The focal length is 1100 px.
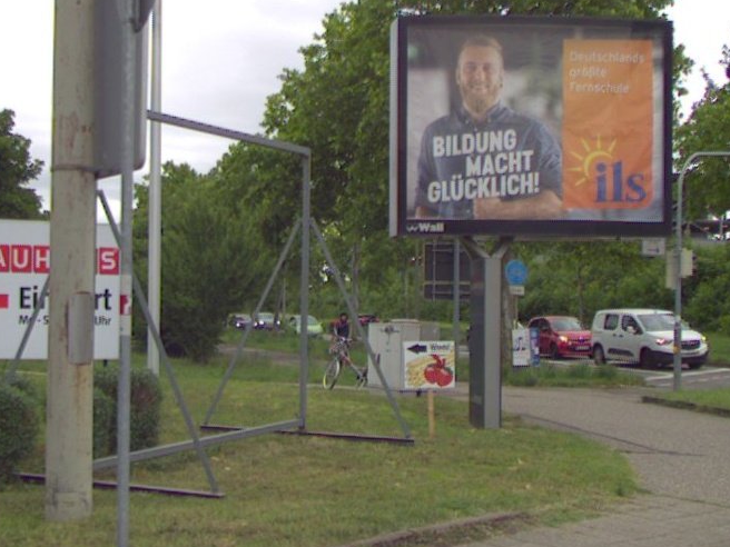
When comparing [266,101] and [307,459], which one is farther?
[266,101]

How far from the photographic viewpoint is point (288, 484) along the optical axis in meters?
8.52

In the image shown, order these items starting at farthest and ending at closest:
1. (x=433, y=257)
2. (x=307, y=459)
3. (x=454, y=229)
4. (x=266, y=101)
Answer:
(x=266, y=101), (x=433, y=257), (x=454, y=229), (x=307, y=459)

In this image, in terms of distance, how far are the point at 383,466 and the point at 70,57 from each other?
4567mm

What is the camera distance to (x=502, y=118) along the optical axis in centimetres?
1515

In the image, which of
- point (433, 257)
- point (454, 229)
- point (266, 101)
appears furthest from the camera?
point (266, 101)

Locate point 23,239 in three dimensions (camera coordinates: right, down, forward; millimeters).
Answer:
(-5045, -496, 15863)

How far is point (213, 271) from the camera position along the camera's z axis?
3186 centimetres

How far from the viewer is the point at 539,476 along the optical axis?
9.29m

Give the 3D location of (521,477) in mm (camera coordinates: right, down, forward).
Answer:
(1218, 1574, 9069)

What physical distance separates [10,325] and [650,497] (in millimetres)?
9809

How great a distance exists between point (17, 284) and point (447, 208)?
6.31 meters

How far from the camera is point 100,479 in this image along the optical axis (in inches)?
335

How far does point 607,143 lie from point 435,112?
7.64 ft

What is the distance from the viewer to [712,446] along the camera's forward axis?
1349 cm

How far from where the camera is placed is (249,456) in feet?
33.6

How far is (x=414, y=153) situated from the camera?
48.9 ft

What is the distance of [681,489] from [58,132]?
617cm

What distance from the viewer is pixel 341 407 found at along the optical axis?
561 inches

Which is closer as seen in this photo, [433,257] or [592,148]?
[592,148]

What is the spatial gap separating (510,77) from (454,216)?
196 cm

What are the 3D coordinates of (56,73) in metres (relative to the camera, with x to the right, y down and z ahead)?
(-1.98, -1.25, 6.95)

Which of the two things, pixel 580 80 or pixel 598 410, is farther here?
pixel 598 410
